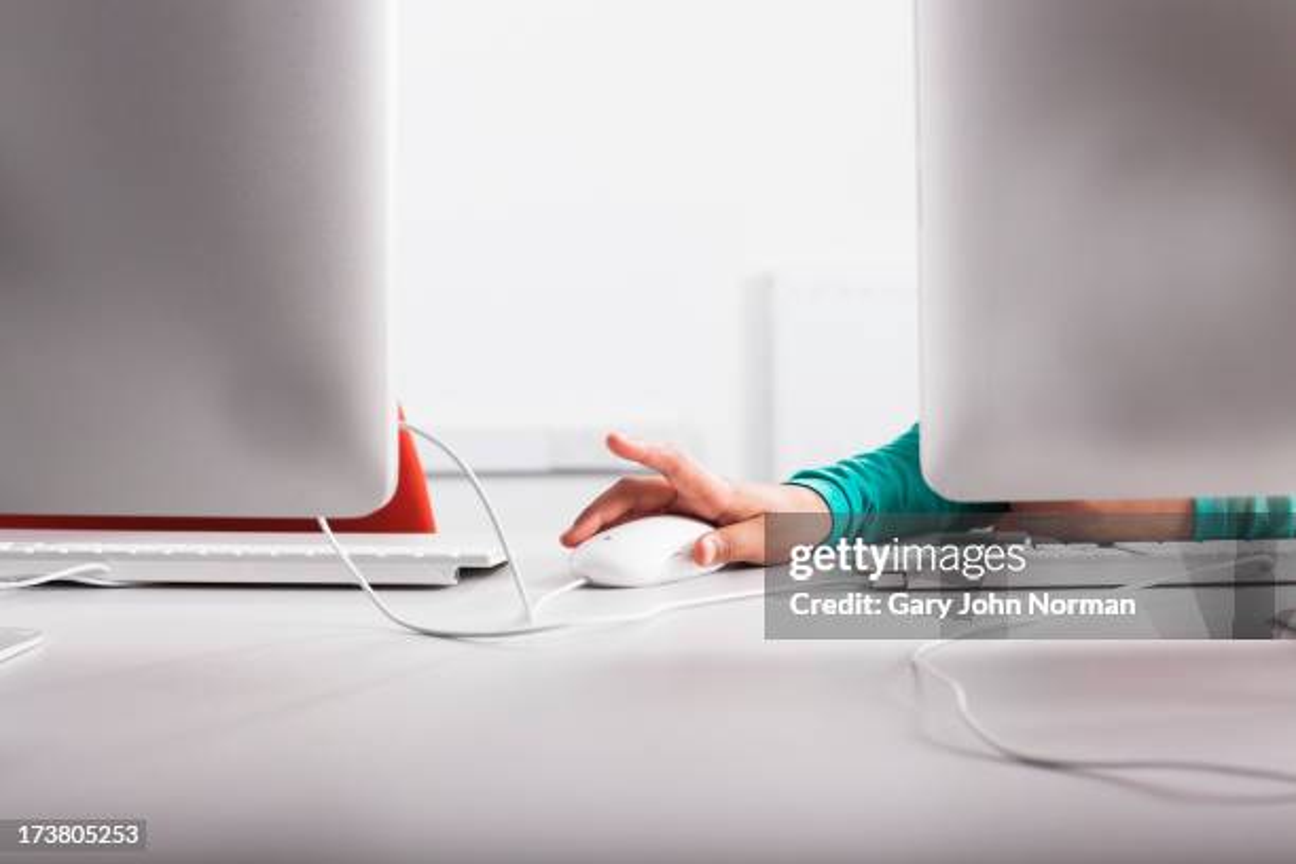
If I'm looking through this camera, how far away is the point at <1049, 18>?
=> ~56.2 cm.
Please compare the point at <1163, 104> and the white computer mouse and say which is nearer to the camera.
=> The point at <1163, 104>.
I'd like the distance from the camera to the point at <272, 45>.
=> ~59.5 cm.
